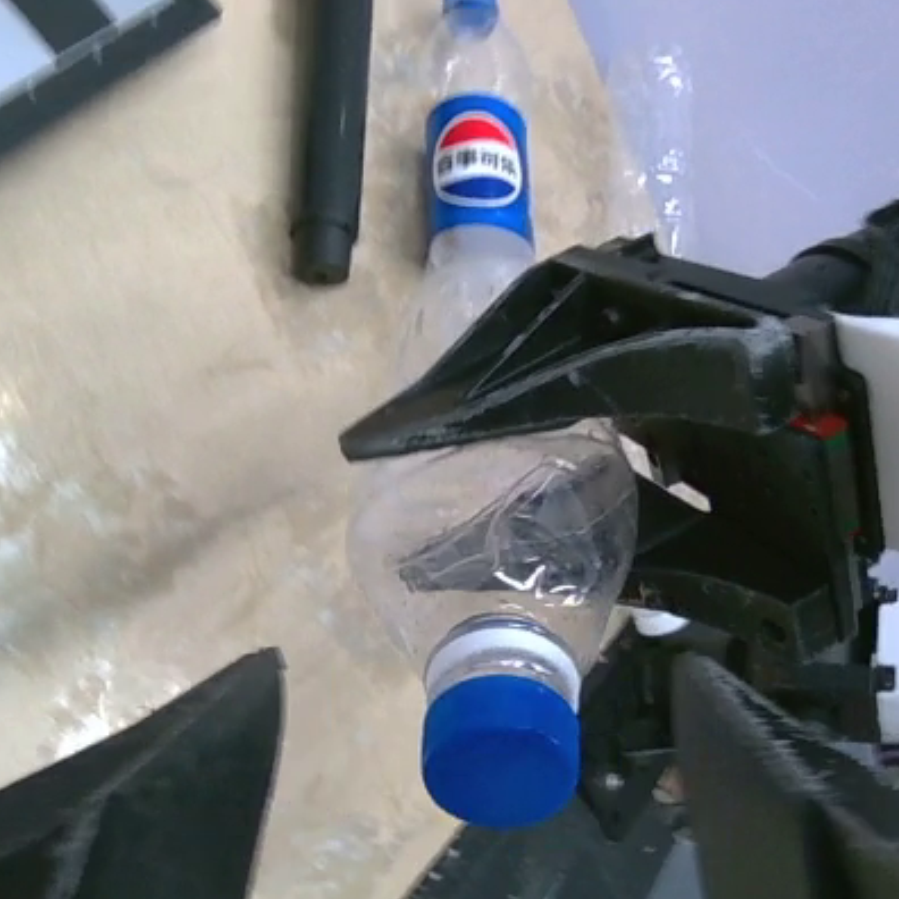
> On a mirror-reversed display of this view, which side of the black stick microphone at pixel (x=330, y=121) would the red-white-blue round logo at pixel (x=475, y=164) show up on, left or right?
Left.
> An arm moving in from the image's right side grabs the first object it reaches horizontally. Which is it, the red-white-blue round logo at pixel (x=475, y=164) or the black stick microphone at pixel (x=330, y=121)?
The red-white-blue round logo.
